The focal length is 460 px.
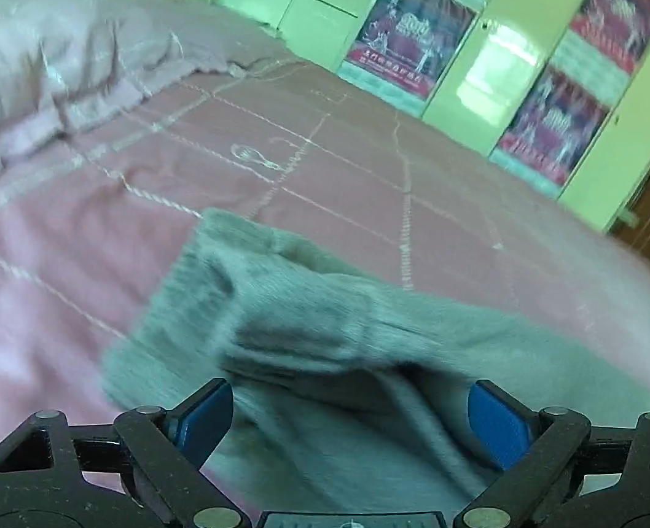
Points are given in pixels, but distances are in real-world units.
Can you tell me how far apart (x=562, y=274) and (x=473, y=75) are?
4.462 ft

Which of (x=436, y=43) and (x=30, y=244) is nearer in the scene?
(x=30, y=244)

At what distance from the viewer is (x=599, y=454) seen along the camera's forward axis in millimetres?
80

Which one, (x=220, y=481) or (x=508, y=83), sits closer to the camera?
(x=220, y=481)

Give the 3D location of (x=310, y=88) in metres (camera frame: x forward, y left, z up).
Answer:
(0.960, 0.034, 0.382)

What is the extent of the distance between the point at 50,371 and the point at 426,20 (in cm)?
190.0

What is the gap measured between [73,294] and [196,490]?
188 mm

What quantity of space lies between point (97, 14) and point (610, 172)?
215.5cm

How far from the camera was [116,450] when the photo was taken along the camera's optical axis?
8.5 cm

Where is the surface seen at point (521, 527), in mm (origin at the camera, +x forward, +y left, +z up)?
(58, -30, -41)

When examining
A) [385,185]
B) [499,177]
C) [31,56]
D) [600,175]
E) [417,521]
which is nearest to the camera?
[417,521]

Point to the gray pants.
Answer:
[304,318]

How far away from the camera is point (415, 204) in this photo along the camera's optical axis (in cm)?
60.7

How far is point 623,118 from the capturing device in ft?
5.703

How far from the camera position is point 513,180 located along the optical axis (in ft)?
4.133

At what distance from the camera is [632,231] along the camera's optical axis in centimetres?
242.5

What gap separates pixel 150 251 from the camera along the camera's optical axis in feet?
0.928

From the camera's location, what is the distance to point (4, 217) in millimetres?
236

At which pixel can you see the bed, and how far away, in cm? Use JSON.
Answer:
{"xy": [352, 158], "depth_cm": 64.1}
